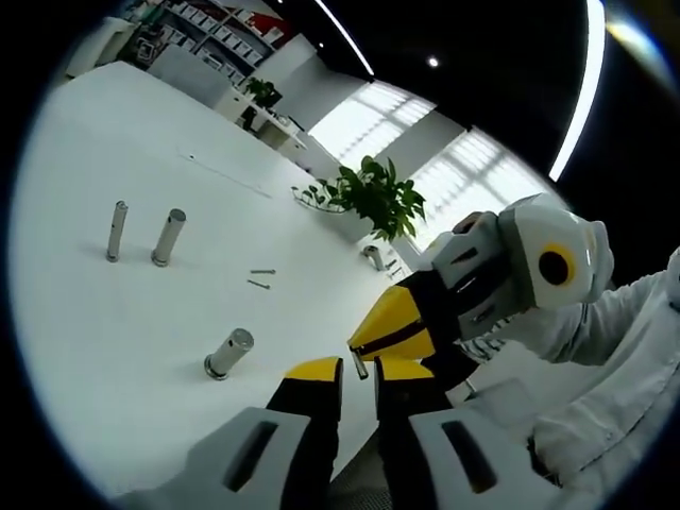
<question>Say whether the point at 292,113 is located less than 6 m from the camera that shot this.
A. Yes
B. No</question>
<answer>A.</answer>
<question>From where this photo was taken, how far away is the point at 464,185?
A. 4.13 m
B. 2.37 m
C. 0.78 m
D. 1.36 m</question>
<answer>B.</answer>
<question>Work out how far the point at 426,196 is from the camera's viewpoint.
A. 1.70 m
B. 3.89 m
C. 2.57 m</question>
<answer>C.</answer>
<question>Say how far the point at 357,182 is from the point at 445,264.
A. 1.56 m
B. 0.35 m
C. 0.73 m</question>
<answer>C.</answer>
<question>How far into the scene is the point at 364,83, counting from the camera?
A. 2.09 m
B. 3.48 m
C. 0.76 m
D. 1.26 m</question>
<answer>B.</answer>
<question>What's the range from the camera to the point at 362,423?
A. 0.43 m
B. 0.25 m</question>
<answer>B.</answer>
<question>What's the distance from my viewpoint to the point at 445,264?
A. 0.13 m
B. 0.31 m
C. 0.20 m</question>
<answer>A.</answer>
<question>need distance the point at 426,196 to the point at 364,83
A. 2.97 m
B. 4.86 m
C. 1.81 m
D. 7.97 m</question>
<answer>A.</answer>
